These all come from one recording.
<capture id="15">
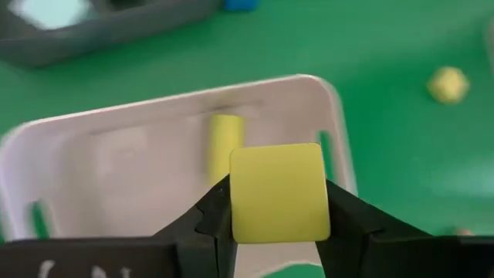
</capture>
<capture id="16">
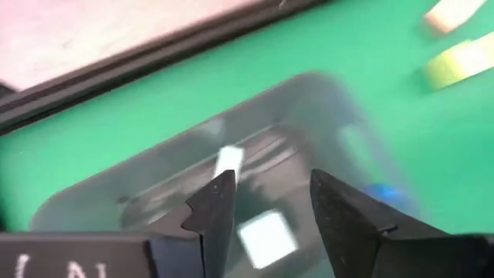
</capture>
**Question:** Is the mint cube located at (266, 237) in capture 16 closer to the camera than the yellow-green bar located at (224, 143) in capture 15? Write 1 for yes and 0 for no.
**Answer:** 1

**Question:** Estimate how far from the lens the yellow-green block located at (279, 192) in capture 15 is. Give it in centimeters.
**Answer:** 8

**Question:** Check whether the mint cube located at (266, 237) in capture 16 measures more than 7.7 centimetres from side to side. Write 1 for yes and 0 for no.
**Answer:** 0

